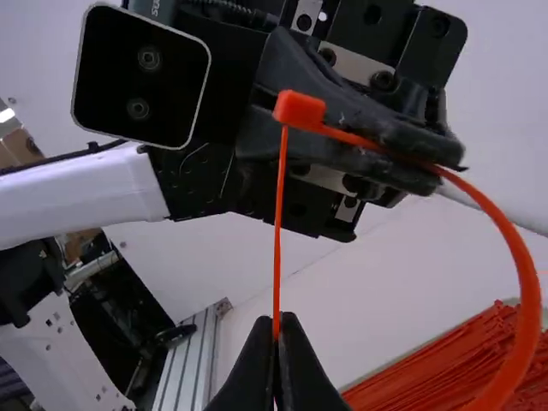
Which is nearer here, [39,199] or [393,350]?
[39,199]

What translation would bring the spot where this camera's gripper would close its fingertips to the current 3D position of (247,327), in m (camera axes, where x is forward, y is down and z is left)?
(0.686, 0.240, 0.064)

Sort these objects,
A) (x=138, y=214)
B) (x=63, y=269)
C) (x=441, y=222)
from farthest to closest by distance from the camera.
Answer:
1. (x=441, y=222)
2. (x=63, y=269)
3. (x=138, y=214)

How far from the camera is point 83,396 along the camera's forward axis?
1.155 feet

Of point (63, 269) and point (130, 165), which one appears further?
point (63, 269)

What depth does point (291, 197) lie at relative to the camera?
5.74 inches

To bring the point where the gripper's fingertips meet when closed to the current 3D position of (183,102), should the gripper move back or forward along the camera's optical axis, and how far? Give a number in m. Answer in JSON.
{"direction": "forward", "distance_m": 0.032}

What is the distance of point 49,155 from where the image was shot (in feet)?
2.455

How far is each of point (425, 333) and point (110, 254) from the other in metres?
1.656

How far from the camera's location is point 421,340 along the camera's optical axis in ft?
1.687

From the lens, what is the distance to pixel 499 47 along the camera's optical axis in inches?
19.60

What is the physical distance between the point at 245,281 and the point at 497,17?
73.1 centimetres

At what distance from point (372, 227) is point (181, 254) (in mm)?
497

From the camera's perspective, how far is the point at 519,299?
1.619ft

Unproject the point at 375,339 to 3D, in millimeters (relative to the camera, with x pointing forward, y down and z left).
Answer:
(563, 219, -169)

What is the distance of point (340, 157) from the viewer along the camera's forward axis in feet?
0.234

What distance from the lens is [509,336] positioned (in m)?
0.436

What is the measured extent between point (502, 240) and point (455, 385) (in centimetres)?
31.5

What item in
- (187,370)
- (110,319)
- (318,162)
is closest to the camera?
(318,162)

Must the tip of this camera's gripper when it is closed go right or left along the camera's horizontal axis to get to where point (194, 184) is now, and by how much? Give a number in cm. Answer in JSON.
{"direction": "left", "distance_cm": 5.4}

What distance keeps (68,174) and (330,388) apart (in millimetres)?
253

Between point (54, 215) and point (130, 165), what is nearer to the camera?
point (130, 165)

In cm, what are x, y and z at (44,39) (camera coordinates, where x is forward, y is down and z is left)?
(69.1, -35.3, 47.8)

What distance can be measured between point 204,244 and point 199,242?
1.3cm

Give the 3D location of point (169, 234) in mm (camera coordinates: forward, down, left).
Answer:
(827, 61, 259)

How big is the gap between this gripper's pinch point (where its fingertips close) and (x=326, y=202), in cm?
7.1

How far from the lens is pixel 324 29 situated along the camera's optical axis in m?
0.132
